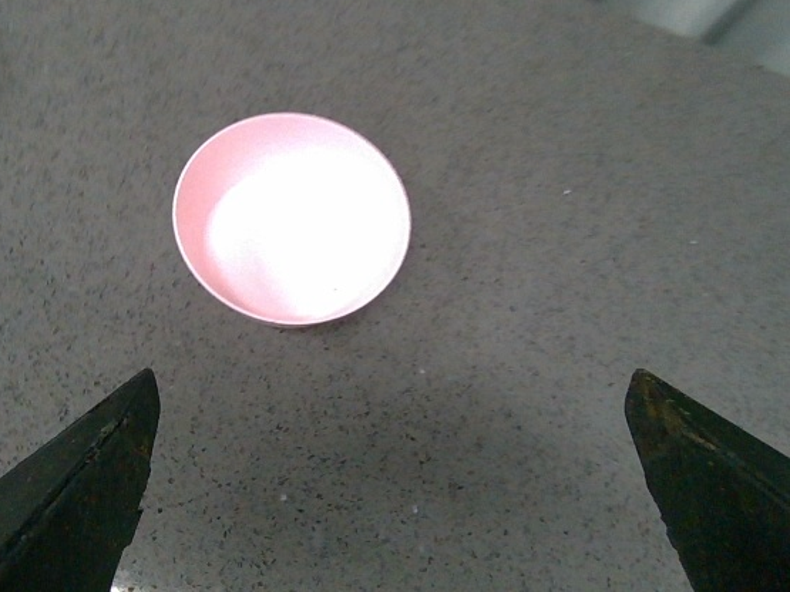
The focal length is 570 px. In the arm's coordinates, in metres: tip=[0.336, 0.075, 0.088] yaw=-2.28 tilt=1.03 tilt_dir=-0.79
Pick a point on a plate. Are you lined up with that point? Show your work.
Plate: at (292, 208)
Spot straight below the gripper: (287, 498)
Gap right in the image ~ -0.006 m
Gap up in the image ~ 0.159 m
Image right, in the arm's axes = (cos(yaw), sin(yaw)) = (cos(-2.28), sin(-2.28)) = (-0.651, -0.759)
Image up, in the arm's axes = (-sin(yaw), cos(yaw)) = (0.759, -0.651)
Move = gap right * image right + gap up * image up = -0.006 * (-0.651, -0.759) + 0.159 * (0.759, -0.651) = (0.125, -0.099) m
Goal = tip + move = (0.336, 0.075) + (0.125, -0.099) = (0.461, -0.024) m
Distance to move = sqrt(0.125**2 + (-0.099)**2) = 0.159 m
Lined up (within 0.02 m)? 0.159 >= 0.02, so no
